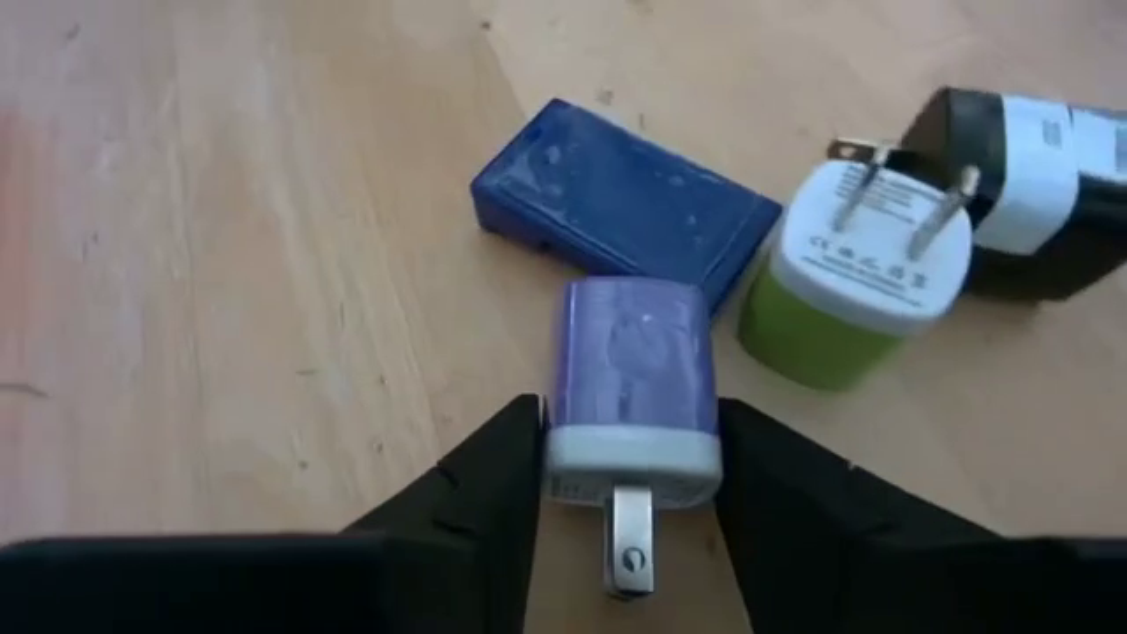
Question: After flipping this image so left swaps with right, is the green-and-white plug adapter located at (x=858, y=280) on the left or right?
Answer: left

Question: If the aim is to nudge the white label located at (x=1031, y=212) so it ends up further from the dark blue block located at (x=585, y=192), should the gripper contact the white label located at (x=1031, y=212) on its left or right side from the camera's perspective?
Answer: left

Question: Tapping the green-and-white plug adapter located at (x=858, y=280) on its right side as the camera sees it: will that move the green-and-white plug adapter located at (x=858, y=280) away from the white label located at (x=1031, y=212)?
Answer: yes

